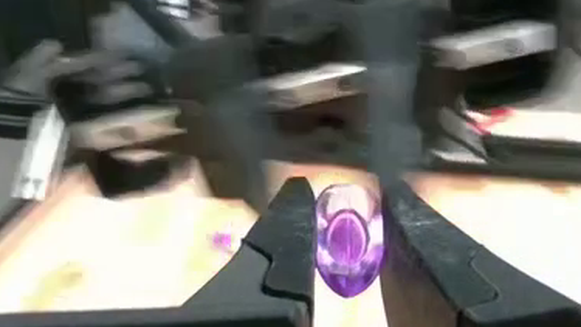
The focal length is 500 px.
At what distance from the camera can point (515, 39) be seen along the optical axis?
0.540 feet

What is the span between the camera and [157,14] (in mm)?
539

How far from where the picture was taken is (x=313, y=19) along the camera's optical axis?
16.9 cm

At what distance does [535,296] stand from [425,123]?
0.111m

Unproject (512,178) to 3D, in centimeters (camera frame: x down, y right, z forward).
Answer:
(1.7, 24.5, 54.4)

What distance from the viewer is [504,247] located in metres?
0.449

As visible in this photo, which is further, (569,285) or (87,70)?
(569,285)

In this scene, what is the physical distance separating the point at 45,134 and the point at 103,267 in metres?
0.179

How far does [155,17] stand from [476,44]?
17.51 inches

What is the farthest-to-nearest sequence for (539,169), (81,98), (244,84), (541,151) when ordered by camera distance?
1. (541,151)
2. (539,169)
3. (81,98)
4. (244,84)

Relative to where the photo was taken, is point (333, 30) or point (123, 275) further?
point (123, 275)

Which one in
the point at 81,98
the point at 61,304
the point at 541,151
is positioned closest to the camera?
the point at 81,98

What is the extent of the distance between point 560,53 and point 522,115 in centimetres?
55.9

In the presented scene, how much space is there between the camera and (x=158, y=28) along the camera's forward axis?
1.792 ft

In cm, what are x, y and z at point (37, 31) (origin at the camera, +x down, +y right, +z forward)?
(-79.0, -150.6, 301.0)

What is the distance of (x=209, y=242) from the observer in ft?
1.493

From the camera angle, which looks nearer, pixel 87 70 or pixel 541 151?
pixel 87 70

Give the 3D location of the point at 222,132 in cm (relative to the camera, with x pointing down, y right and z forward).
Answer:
(-1.0, -2.1, 15.7)

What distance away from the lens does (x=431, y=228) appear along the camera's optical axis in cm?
8.2

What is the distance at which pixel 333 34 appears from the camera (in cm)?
16.8

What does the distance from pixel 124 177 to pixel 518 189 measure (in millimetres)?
449

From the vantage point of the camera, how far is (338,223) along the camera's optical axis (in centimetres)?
9.2

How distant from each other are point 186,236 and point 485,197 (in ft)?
0.991
